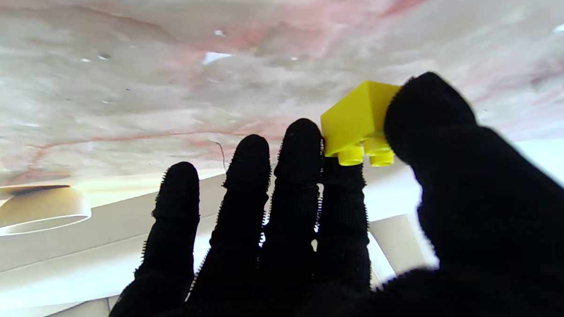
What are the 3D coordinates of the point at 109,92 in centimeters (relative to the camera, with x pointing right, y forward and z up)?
(-11.6, 16.9, 4.5)

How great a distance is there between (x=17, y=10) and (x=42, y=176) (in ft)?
1.094

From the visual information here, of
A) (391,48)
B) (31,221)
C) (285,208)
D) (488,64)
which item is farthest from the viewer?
(31,221)

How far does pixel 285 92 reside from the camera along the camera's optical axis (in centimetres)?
20.5

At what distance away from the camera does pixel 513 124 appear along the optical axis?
0.408m

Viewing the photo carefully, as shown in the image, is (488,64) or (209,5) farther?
(488,64)

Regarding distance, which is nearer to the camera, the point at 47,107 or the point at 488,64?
the point at 47,107

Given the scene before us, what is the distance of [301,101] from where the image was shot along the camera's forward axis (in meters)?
0.224

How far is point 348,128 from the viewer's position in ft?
0.356

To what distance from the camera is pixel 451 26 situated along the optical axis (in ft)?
0.499

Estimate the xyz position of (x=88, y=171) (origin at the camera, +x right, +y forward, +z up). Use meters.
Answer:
(-0.265, 0.344, -0.018)

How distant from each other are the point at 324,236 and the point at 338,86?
13.2 centimetres

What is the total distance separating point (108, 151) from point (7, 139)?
0.268ft

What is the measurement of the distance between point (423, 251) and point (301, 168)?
1.592ft

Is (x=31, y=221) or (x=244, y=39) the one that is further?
(x=31, y=221)

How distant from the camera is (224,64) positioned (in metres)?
0.157

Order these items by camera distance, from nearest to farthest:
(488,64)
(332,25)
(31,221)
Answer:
(332,25) → (488,64) → (31,221)

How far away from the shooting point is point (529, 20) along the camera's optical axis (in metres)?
0.156

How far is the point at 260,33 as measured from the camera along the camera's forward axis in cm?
13.5

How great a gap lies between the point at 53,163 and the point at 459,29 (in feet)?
1.355

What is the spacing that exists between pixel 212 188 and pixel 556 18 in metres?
0.409

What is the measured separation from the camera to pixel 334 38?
14.7 cm

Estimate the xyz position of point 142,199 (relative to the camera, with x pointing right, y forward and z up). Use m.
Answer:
(-0.218, 0.397, -0.064)
